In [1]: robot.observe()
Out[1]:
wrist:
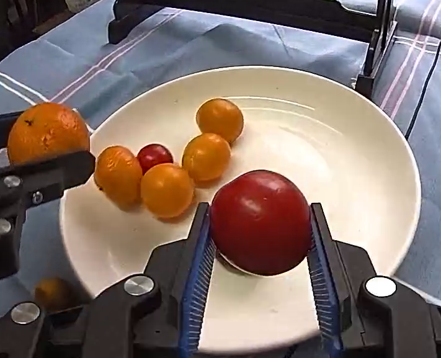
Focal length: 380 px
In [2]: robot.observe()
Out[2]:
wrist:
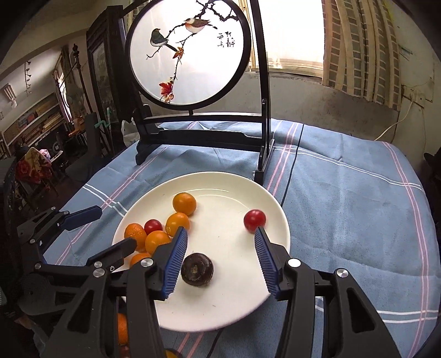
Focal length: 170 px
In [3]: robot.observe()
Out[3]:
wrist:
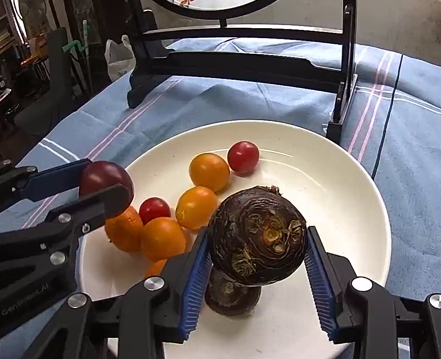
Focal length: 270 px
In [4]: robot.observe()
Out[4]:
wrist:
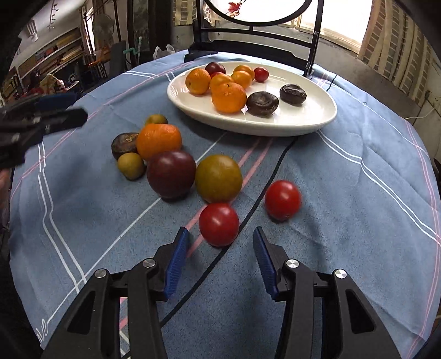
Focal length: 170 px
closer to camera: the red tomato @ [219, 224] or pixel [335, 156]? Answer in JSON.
{"value": "red tomato @ [219, 224]"}
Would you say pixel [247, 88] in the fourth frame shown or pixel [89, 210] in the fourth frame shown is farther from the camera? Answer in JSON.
{"value": "pixel [247, 88] in the fourth frame shown"}
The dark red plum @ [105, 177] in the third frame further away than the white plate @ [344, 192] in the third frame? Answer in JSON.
{"value": false}
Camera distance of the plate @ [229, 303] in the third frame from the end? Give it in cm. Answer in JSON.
{"value_cm": 15.9}
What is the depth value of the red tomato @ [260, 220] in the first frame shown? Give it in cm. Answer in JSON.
{"value_cm": 10.6}
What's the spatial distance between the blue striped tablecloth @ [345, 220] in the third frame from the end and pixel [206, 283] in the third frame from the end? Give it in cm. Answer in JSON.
{"value_cm": 23.3}
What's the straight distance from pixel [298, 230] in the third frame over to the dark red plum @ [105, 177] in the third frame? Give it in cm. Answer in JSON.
{"value_cm": 11.9}
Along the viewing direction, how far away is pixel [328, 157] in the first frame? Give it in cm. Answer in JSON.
{"value_cm": 29.4}
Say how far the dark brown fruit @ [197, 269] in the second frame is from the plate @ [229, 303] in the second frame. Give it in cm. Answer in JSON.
{"value_cm": 5.5}
